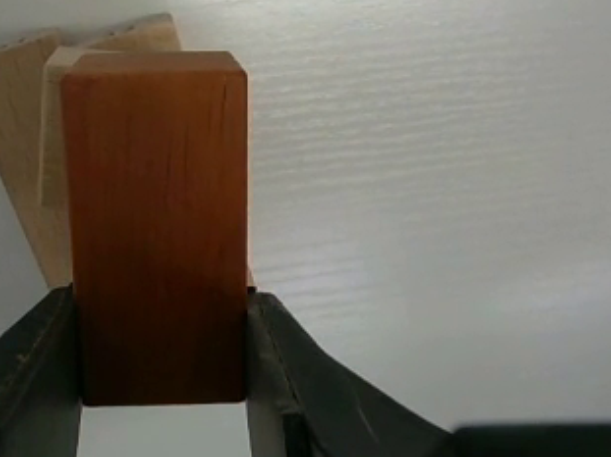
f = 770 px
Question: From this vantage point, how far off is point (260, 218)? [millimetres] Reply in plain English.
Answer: 210 mm or so.

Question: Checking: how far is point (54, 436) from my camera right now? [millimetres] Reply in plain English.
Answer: 110 mm, roughly.

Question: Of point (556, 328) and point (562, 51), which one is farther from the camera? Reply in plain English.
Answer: I'd go with point (556, 328).

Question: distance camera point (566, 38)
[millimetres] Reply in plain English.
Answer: 209 mm from the camera.

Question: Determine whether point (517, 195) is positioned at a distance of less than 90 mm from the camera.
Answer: No

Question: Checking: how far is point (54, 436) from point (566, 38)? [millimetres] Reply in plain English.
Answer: Around 165 mm.

